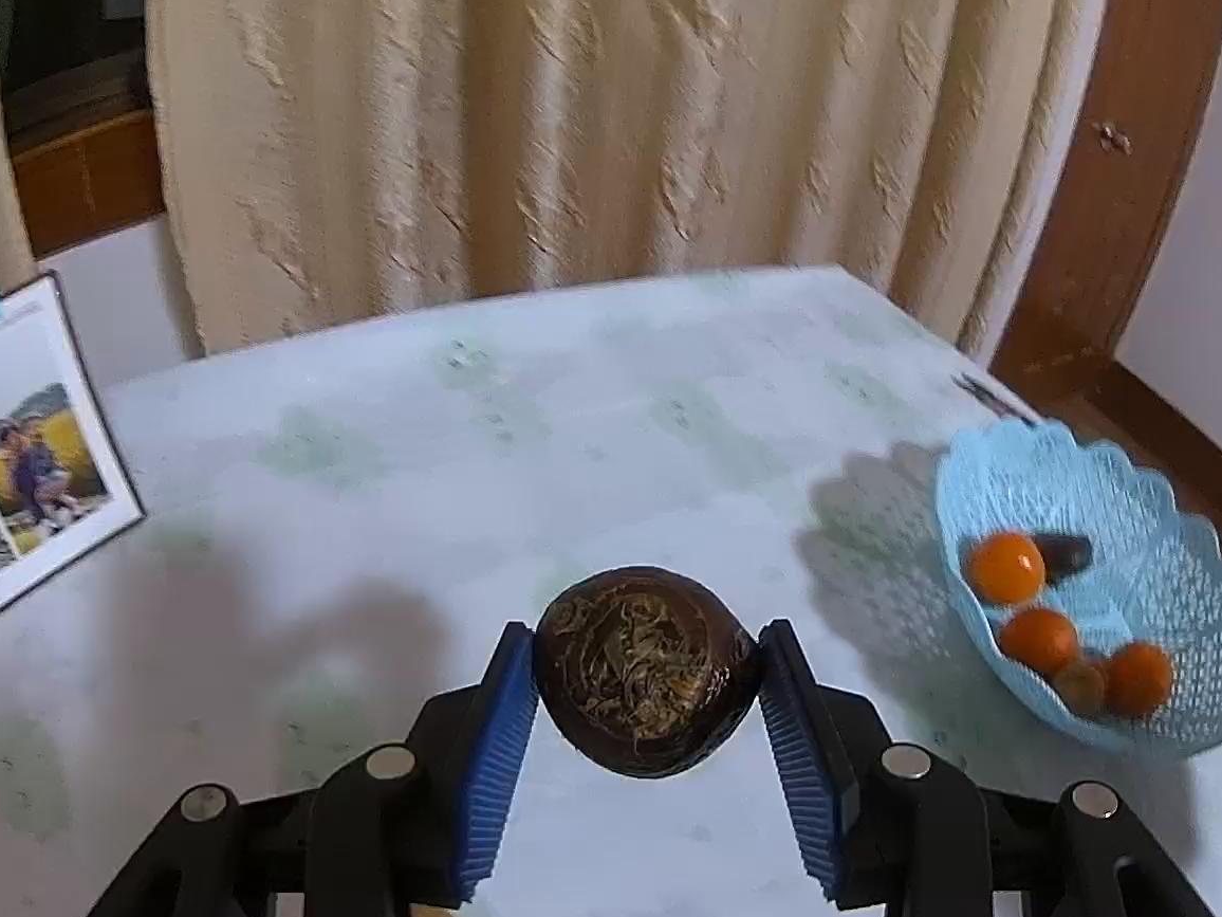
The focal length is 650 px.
Prompt: Looking at the picture, would you say the dark brown round fruit at pixel 645,668 is left or right of the orange fruit at pixel 1003,568?
(A) left (B) right
Response: A

Prompt: The orange fruit at pixel 1003,568 is the goal; which way does the dark brown round fruit at pixel 645,668 move relative to the camera: farther or closer?
(A) farther (B) closer
Response: A

Prompt: If the robot picked up the light blue lattice basket at pixel 1162,583 and set it down at the dark brown round fruit at pixel 645,668, would the object move farther from the camera or closer to the camera?
(A) farther (B) closer
Response: B

